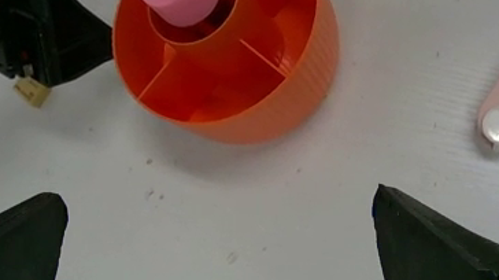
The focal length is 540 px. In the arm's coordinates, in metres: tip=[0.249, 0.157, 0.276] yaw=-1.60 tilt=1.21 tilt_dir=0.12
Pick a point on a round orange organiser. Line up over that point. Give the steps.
Round orange organiser: at (241, 76)
Going straight down, the gripper lands at: (366, 261)
Error right in the image: about -0.066 m
Error up in the image: about 0.124 m
Image right, in the arm's axes = (cos(yaw), sin(yaw)) = (cos(-1.60), sin(-1.60)) = (-0.029, -1.000)
Image up, in the arm's axes = (-sin(yaw), cos(yaw)) = (1.000, -0.029)
Move = error right * image right + error up * image up = -0.066 * (-0.029, -1.000) + 0.124 * (1.000, -0.029) = (0.126, 0.062) m
New position = tip + move = (0.249, 0.157) + (0.126, 0.062) = (0.375, 0.219) m
Distance to move = sqrt(0.126^2 + 0.062^2) = 0.140 m
Already lined up (within 0.02 m)? 0.140 >= 0.02, so no
